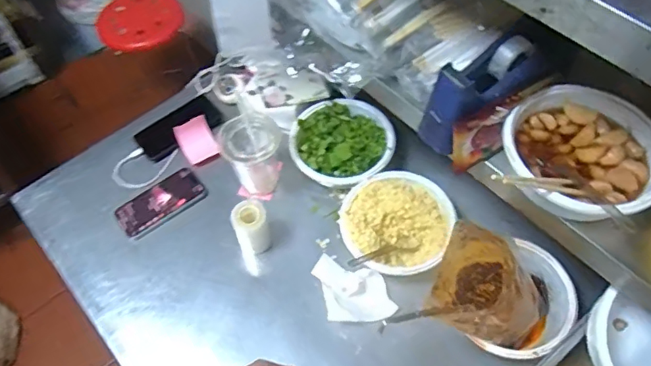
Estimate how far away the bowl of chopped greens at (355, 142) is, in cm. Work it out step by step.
Edges: (288, 143), (396, 143)
Real size ≈ 18.5 cm
Apparent size = 396 − 288 = 108 px
Focal length ≈ 530 px
Depth = focal length × real size / apparent size = 530 × 18.5 / 108 = 90.8 cm
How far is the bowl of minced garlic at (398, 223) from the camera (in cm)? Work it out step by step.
Edges: (337, 220), (457, 220)
Real size ≈ 18.6 cm
Apparent size = 457 − 337 = 120 px
Depth = focal length × real size / apparent size = 530 × 18.6 / 120 = 82.2 cm
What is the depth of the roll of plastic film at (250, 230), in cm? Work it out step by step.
Edges: (243, 200), (260, 253)
Real size ≈ 8.6 cm
Apparent size = √((260 − 243)² + (253 − 200)²) = 56 px
Depth = focal length × real size / apparent size = 530 × 8.6 / 56 = 81.4 cm
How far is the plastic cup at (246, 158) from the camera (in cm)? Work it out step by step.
Edges: (253, 111), (253, 194)
Real size ≈ 13.5 cm
Apparent size = 194 − 111 = 83 px
Depth = focal length × real size / apparent size = 530 × 13.5 / 83 = 86.2 cm
